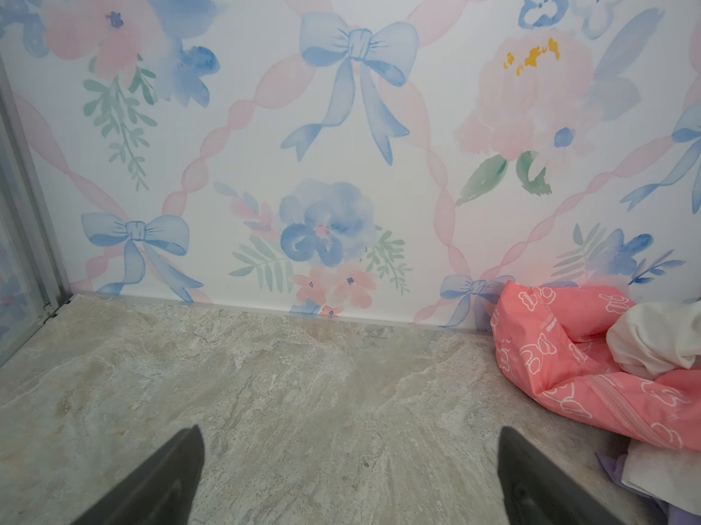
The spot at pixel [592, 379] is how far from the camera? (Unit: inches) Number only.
15.7
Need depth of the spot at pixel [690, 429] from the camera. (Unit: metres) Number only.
0.302
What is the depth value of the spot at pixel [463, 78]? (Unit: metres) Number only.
0.403
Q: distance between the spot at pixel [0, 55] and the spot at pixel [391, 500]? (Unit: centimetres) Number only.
61.4
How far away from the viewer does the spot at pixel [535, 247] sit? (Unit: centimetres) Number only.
53.9
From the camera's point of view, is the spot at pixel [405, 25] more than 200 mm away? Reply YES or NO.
YES
